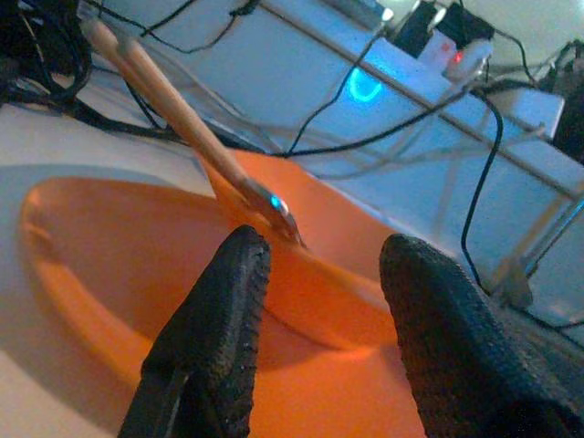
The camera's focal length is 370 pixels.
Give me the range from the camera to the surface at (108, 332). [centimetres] 12.8 centimetres
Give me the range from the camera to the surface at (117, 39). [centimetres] 7.3 centimetres
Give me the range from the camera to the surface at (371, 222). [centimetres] 31.1 centimetres
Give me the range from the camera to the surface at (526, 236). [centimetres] 58.0 centimetres
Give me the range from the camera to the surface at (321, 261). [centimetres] 13.6 centimetres
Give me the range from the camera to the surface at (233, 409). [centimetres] 6.1 centimetres
